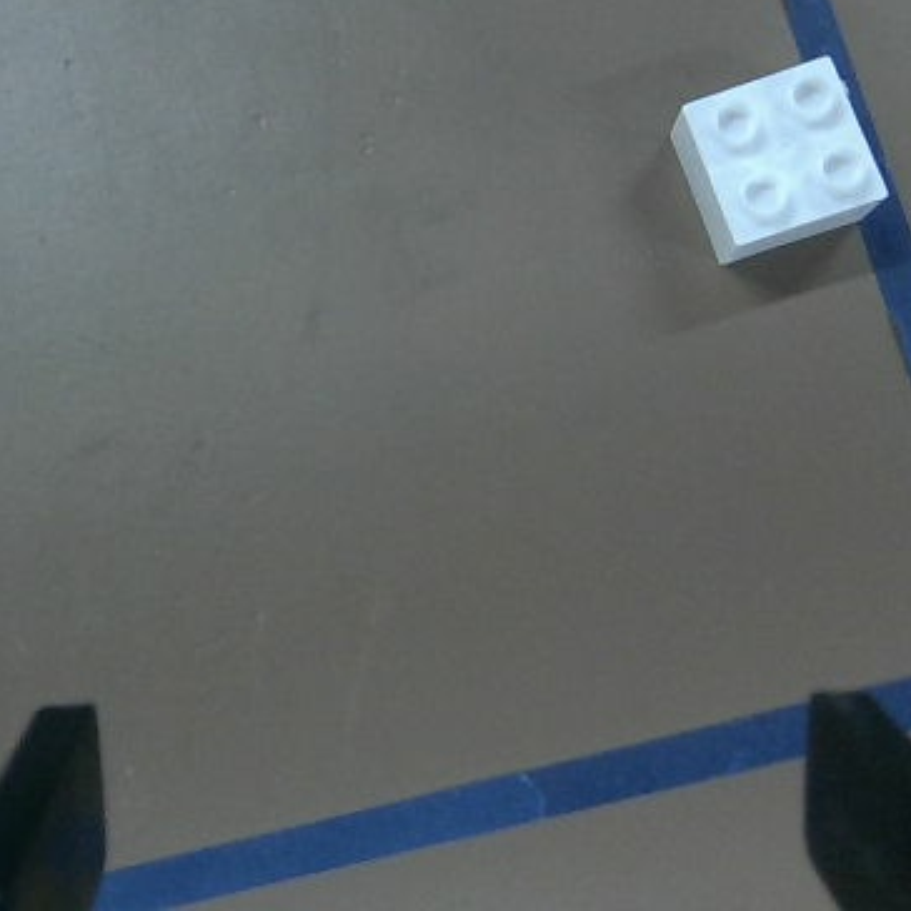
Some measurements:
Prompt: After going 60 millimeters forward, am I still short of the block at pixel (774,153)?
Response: yes

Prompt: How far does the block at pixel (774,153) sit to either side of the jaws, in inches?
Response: right 2.8

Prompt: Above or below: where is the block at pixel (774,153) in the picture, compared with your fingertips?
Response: above

